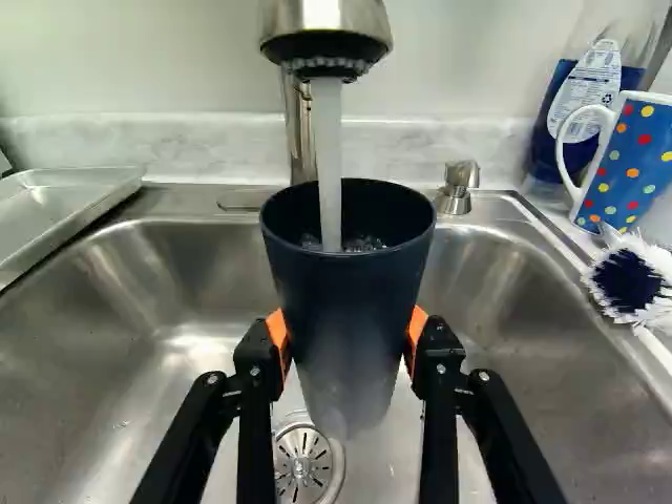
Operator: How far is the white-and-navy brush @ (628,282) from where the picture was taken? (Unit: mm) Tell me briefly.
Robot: Somewhere near 190 mm.
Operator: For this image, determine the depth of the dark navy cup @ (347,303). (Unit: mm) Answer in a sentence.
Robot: It's about 88 mm away.
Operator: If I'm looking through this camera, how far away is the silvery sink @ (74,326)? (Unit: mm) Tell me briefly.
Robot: Around 264 mm.
